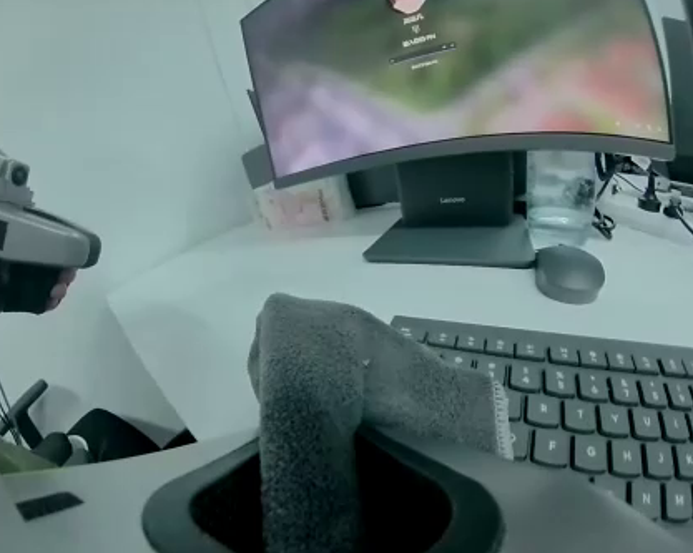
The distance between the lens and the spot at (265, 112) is 37.2 centimetres.
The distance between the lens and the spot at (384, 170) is 60.6 centimetres.
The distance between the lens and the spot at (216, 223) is 96.7 centimetres.
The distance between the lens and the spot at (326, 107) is 32.3 centimetres.
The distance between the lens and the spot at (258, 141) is 109.3 centimetres.
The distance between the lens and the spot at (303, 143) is 36.4 centimetres.
